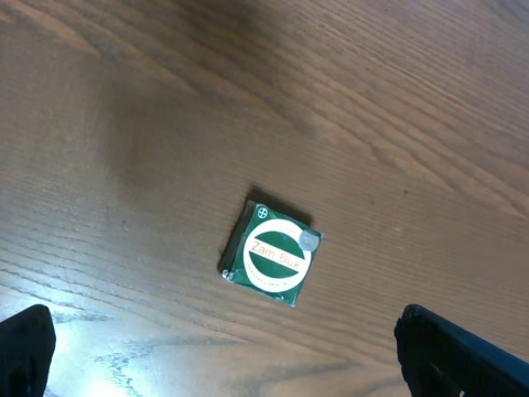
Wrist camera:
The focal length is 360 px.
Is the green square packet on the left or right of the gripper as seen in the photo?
right
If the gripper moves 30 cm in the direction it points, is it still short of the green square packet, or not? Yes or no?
no
